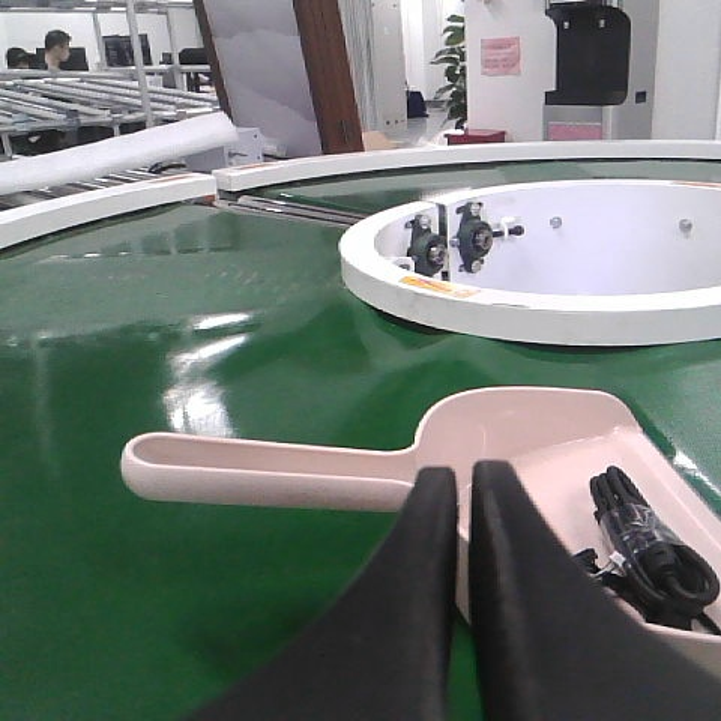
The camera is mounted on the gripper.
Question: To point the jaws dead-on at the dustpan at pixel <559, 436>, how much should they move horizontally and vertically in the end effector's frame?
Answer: 2.6 in right and 6.5 in down

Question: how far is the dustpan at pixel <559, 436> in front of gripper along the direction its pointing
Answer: about 12.2 in

